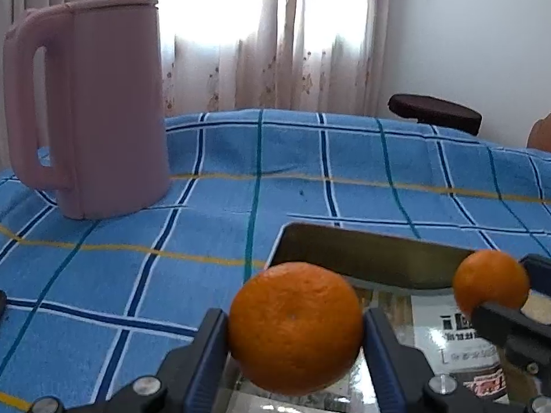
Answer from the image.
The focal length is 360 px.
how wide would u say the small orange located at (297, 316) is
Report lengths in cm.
Somewhere near 4.3 cm.
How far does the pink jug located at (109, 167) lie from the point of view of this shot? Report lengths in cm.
I'd estimate 30.2 cm.
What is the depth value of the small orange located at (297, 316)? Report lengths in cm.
It's about 10.5 cm away.
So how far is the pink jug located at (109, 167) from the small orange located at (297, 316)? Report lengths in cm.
Around 27.8 cm, point to point.
